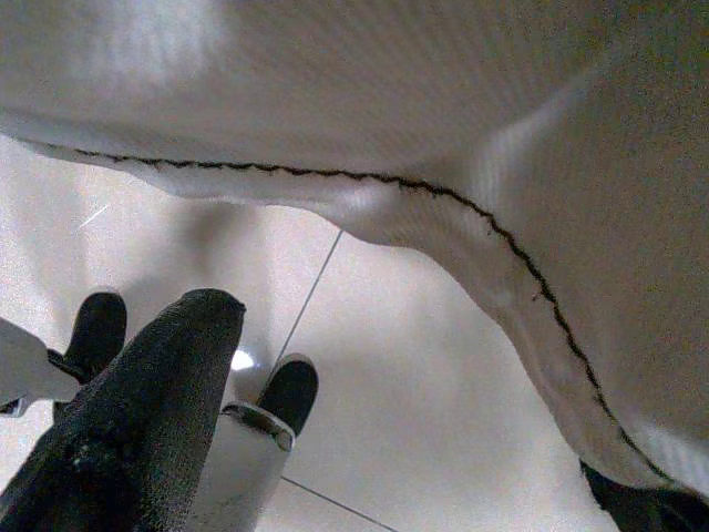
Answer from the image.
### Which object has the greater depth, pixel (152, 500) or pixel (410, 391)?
Pixel (410, 391).

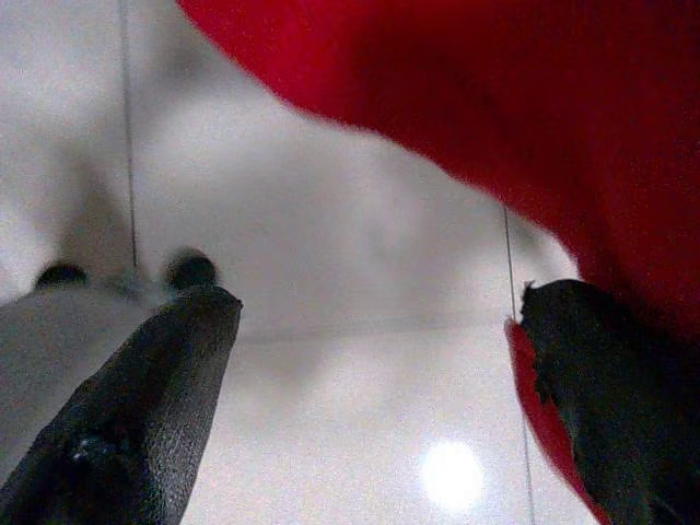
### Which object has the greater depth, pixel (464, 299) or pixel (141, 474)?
Pixel (464, 299).

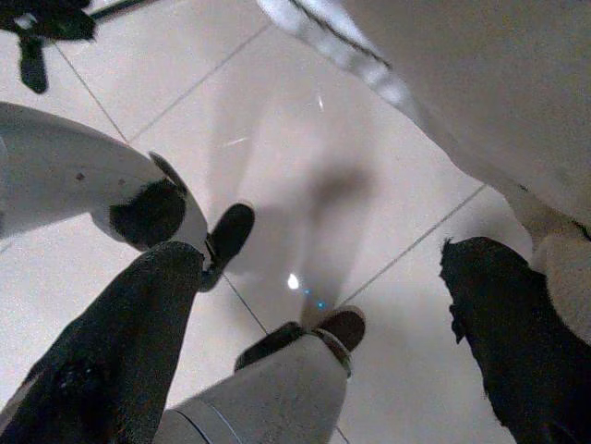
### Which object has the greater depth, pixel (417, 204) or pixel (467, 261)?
Pixel (417, 204).

